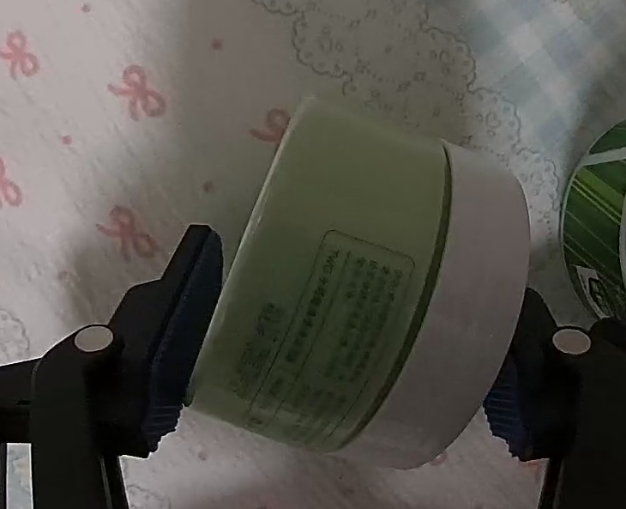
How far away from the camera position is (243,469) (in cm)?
11.5

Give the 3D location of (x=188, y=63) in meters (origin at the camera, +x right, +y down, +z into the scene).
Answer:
(-0.029, -0.042, 0.111)

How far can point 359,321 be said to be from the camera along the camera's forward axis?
2.78 inches

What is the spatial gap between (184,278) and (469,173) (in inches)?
2.06

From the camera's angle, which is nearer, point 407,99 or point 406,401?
point 406,401

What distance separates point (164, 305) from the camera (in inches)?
3.48

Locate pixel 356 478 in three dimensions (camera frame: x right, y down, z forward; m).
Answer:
(0.009, 0.053, 0.116)

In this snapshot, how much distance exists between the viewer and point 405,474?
11.6cm

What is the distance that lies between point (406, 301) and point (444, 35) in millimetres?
74

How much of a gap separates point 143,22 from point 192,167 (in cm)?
3.7

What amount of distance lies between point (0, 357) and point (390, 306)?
9.7 cm

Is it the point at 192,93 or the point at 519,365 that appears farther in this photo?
the point at 192,93

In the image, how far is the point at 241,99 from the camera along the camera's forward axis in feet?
0.367

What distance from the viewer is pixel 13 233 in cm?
11.1

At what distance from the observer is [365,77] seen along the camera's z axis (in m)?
0.113

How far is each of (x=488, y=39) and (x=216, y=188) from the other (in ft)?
0.238

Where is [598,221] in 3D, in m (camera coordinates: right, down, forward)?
(0.059, -0.004, 0.098)

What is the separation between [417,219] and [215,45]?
0.223ft

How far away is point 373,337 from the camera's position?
0.071 m

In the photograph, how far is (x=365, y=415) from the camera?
0.246 ft

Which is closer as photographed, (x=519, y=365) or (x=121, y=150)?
(x=519, y=365)
